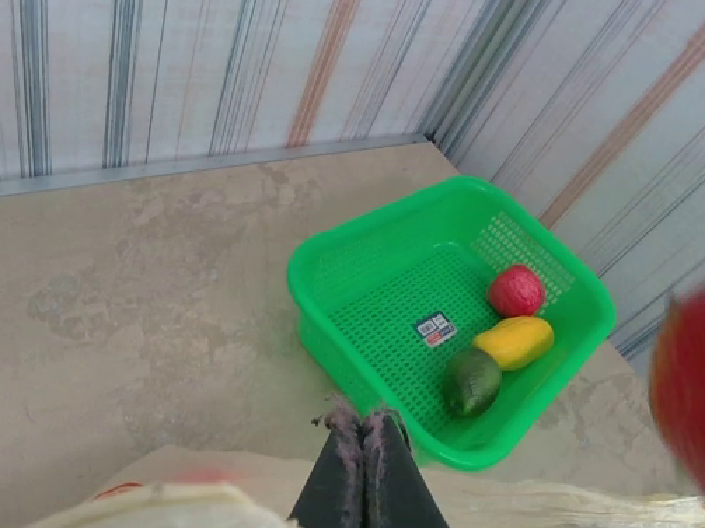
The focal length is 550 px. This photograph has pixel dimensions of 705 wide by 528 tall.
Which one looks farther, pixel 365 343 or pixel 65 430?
pixel 365 343

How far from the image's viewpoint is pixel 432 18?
0.772 m

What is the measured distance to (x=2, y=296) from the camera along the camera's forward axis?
1.602ft

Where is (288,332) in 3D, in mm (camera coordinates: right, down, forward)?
(-68, 72, 579)

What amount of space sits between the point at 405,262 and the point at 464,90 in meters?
0.382

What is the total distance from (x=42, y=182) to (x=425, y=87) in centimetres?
58.1

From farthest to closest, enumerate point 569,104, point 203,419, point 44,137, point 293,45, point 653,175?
point 569,104 → point 653,175 → point 293,45 → point 44,137 → point 203,419

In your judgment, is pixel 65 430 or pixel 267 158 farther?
pixel 267 158

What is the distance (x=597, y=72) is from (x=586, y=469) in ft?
1.733

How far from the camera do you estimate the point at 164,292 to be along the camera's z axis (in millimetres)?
554

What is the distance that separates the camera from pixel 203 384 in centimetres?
50.6

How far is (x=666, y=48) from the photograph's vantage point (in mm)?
686

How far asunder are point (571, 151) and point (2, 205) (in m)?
0.742

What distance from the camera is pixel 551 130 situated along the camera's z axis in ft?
2.723

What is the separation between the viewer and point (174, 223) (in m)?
0.616

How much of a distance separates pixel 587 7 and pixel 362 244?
48.5 cm

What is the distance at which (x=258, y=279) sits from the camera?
60.8 cm

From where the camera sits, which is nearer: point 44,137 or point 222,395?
point 222,395

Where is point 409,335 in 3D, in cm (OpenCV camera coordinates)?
(6.6, 8.2, 63.2)

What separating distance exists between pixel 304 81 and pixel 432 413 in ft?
1.501

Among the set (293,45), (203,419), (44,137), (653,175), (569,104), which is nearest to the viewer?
(203,419)

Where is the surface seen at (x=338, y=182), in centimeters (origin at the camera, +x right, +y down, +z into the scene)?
(-2.0, -11.5, 77.4)

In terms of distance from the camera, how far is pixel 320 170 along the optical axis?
778 millimetres
